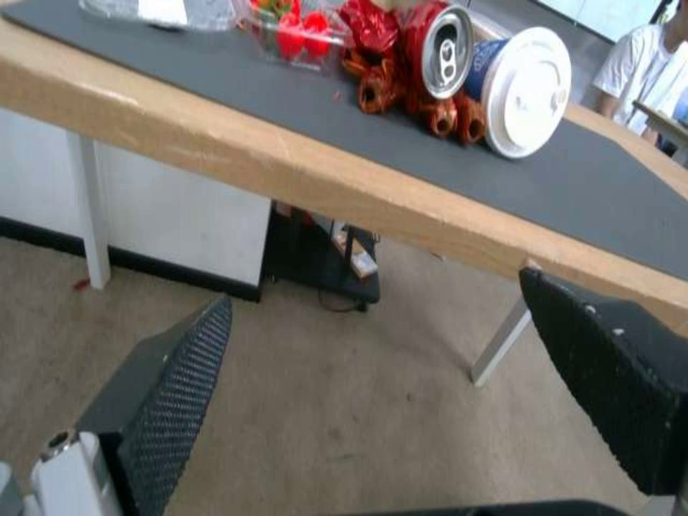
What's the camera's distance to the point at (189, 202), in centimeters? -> About 90cm.
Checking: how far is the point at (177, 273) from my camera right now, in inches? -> About 40in.
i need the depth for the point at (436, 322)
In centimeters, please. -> About 131cm.
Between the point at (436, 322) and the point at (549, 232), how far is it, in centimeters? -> About 110cm.
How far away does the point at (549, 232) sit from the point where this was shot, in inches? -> About 10in.
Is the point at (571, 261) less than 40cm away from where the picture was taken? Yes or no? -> Yes.
